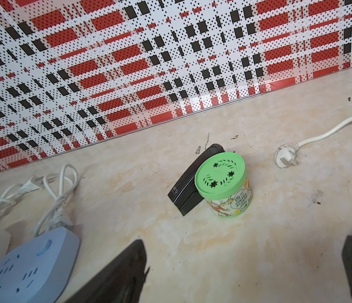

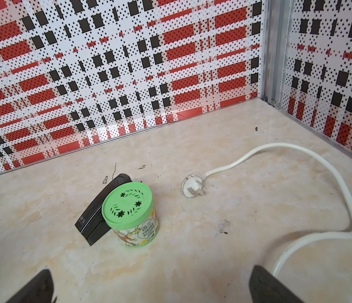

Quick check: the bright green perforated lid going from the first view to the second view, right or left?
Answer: left
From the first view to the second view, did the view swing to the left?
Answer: no
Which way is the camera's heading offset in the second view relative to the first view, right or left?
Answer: right
